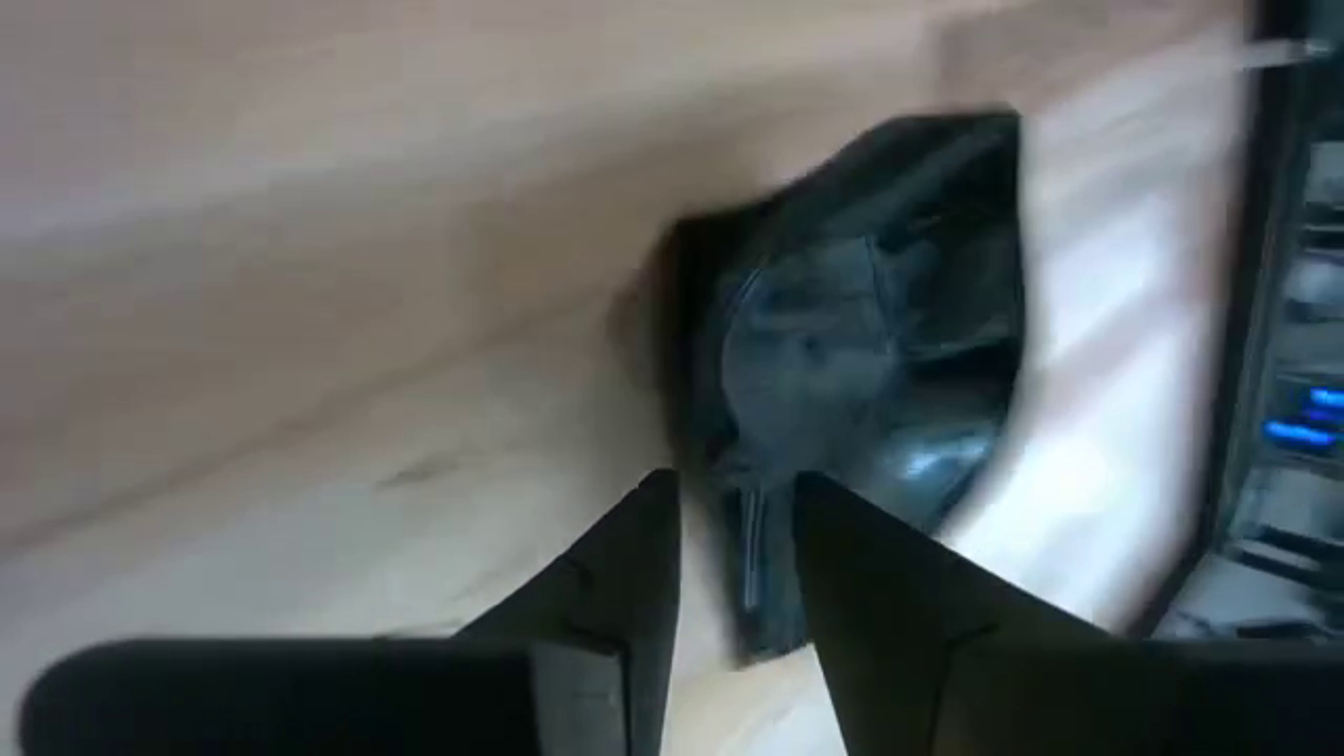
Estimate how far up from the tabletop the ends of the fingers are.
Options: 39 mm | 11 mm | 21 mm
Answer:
39 mm
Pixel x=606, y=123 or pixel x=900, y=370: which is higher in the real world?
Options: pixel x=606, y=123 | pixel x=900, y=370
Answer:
pixel x=900, y=370
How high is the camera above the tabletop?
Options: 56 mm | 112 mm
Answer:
112 mm
